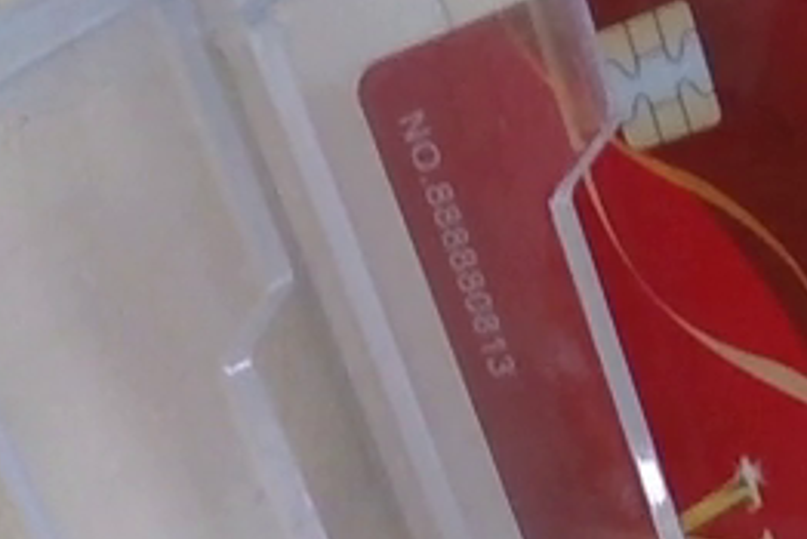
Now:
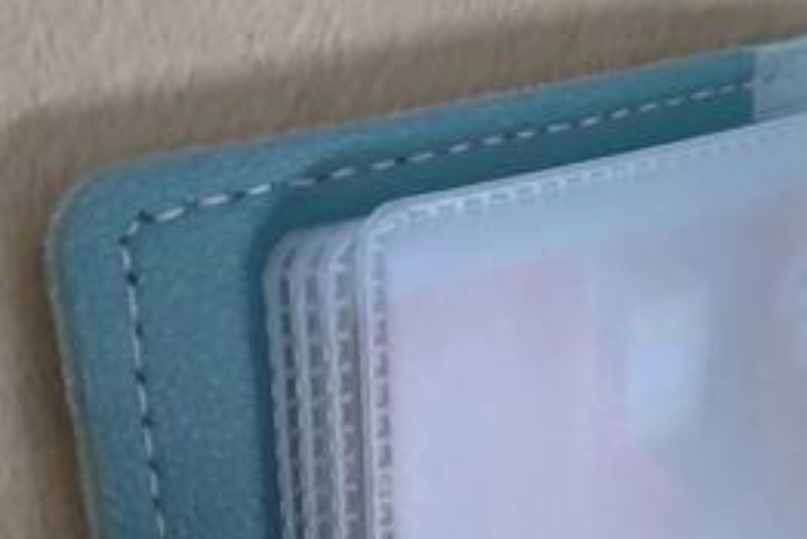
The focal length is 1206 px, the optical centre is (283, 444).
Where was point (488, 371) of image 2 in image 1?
out of view
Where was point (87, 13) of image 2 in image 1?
out of view
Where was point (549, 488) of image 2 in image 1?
out of view
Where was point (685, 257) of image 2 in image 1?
out of view
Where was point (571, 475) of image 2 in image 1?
out of view
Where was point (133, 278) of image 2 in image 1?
out of view
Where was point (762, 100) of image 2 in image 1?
out of view
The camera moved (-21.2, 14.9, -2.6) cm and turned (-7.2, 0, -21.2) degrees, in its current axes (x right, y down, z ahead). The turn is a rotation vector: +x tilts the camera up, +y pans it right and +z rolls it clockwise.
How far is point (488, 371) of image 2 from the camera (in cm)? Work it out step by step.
Match in image 1: out of view, so can't triangulate
Depth ≈ 8.0 cm
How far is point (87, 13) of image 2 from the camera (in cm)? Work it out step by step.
Match in image 1: out of view, so can't triangulate
Depth ≈ 7.0 cm
